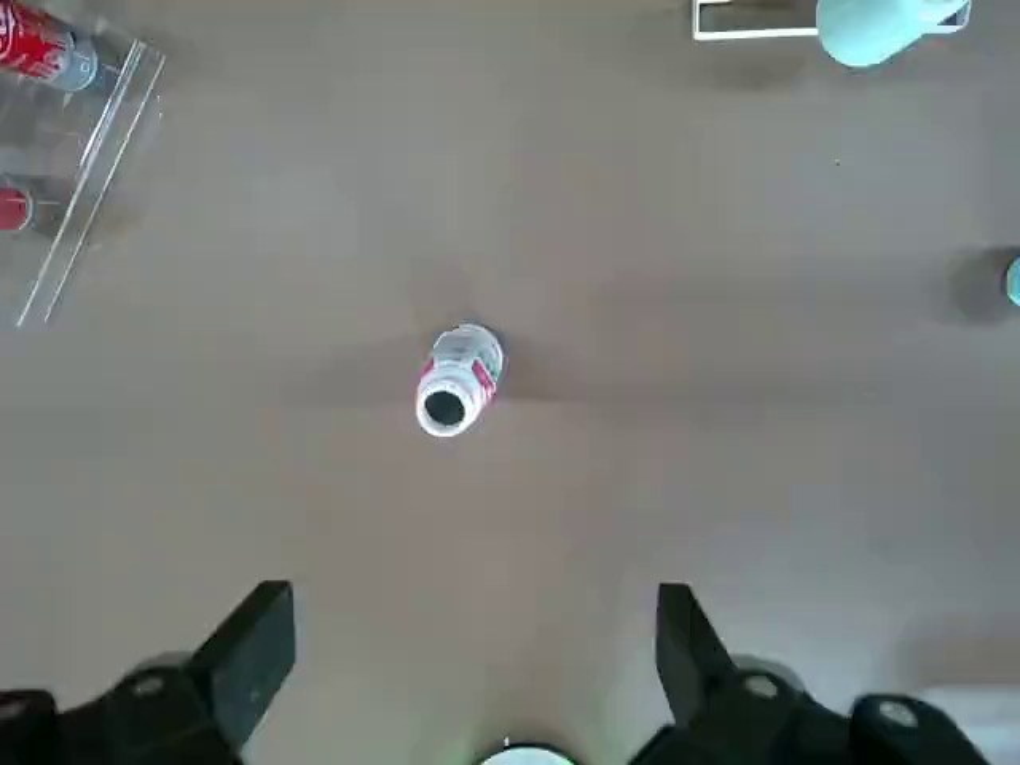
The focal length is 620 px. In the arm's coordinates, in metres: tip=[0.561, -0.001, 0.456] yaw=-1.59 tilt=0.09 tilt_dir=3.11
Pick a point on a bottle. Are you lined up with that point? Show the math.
Bottle: pixel (455, 380)
Where the gripper would land: (512, 340)
Offset right in the image: about -0.038 m
Offset up in the image: about -0.004 m
Image right, in the arm's axes = (cos(yaw), sin(yaw)) = (cos(-1.59), sin(-1.59)) = (-0.019, -1.000)
Image up, in the arm's axes = (-sin(yaw), cos(yaw)) = (1.000, -0.019)
Move = offset right * image right + offset up * image up = -0.038 * (-0.019, -1.000) + (-0.004) * (1.000, -0.019) = (-0.003, 0.038) m
New position = tip + move = (0.561, -0.001) + (-0.003, 0.038) = (0.558, 0.037) m
Distance to move = sqrt((-0.003)^2 + 0.038^2) = 0.038 m
Lined up (within 0.02 m)? 0.038 >= 0.02, so no
